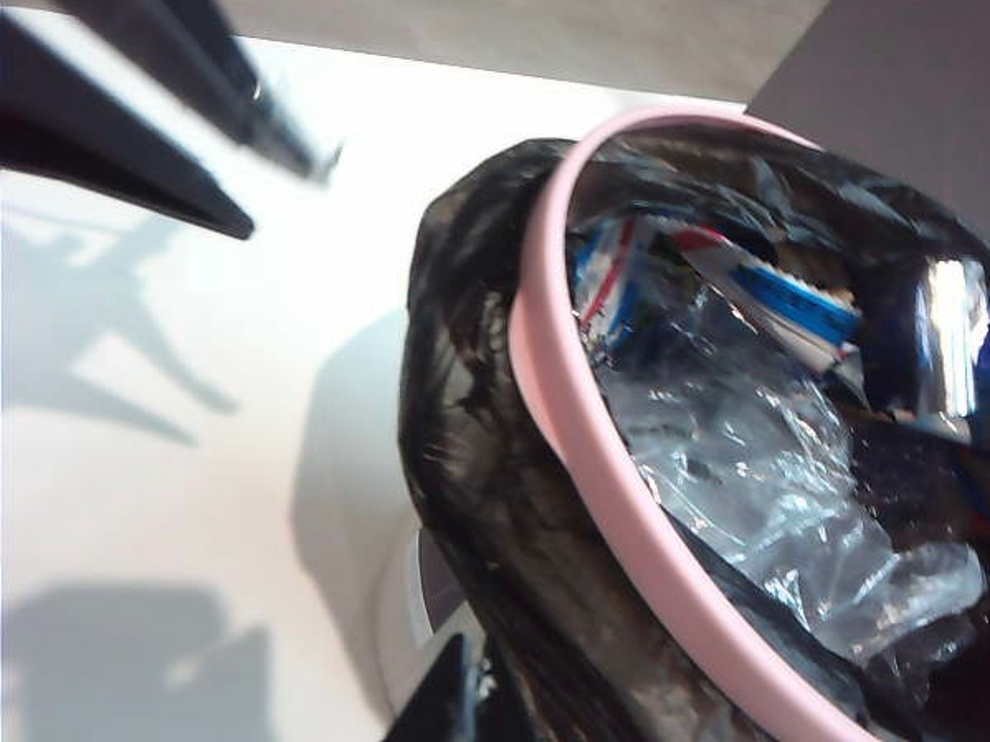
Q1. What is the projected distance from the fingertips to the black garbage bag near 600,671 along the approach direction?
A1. The black garbage bag near 600,671 is 4.2 cm ahead.

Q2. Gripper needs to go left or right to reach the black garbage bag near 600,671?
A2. Pretty sure it's right.

